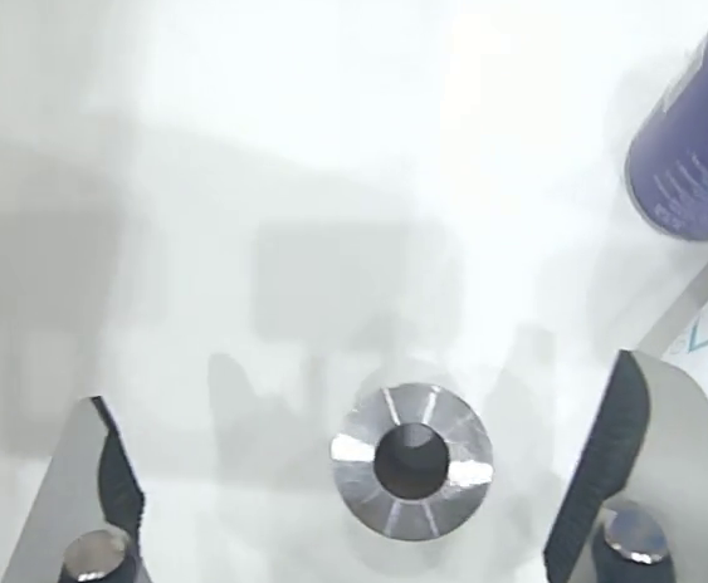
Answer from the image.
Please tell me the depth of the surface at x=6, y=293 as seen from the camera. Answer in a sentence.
In camera coordinates, the surface at x=6, y=293 has a depth of 0.228 meters.

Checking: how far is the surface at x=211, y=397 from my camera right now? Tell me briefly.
The surface at x=211, y=397 is at a depth of 0.210 meters.

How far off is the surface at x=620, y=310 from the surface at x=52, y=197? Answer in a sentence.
Going straight from the surface at x=52, y=197 to the surface at x=620, y=310 covers 0.202 meters.

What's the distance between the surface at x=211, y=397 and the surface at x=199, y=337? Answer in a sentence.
The vector from the surface at x=211, y=397 to the surface at x=199, y=337 has a length of 0.021 meters.

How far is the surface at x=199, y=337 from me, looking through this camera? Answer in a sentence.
Looking through the camera, the surface at x=199, y=337 is about 0.213 meters away.

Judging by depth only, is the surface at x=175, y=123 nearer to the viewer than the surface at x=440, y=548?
Nope.

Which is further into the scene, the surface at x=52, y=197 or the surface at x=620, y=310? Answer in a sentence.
Depth comparison of the surface at x=52, y=197 and the surface at x=620, y=310: the farther is the surface at x=52, y=197.

